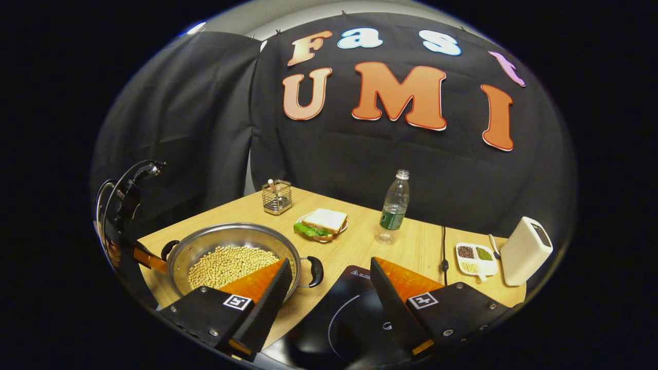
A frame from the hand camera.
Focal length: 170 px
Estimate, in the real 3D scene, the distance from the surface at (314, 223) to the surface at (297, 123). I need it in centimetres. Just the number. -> 54.6
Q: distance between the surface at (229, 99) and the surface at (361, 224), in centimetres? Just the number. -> 90.7
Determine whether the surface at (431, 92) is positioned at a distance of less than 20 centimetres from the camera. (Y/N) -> N.
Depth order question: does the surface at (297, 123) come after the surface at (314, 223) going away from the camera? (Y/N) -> Y.
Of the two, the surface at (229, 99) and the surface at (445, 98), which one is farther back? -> surface at (229, 99)
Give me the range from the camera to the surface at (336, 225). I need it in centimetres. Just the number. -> 43.9
